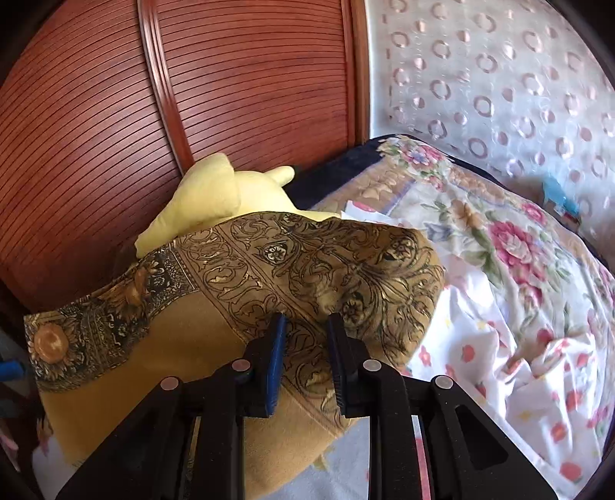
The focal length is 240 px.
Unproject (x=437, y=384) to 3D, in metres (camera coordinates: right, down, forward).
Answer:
(0.047, 0.043, 0.068)

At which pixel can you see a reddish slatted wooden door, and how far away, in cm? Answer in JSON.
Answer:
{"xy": [191, 95], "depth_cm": 45.7}

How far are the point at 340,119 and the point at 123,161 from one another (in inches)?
32.48

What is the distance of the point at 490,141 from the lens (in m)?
1.10

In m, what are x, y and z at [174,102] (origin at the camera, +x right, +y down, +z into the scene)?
(-0.331, -0.405, 0.437)

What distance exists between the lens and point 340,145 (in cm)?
95.9

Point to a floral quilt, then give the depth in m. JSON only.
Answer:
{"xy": [500, 238], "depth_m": 0.603}

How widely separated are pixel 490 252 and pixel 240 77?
87.3 centimetres

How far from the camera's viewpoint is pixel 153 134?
458 millimetres

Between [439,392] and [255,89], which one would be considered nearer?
[439,392]

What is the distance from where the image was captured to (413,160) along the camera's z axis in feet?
2.88

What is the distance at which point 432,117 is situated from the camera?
1.34 m

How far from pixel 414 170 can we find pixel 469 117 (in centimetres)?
97.2

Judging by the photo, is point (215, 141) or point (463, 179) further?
point (463, 179)

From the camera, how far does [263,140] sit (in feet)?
2.30

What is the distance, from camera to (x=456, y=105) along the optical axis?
113.9 centimetres

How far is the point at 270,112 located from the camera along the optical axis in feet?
2.14

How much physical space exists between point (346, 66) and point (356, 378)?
106.1cm

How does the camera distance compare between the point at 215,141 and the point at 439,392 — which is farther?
the point at 215,141
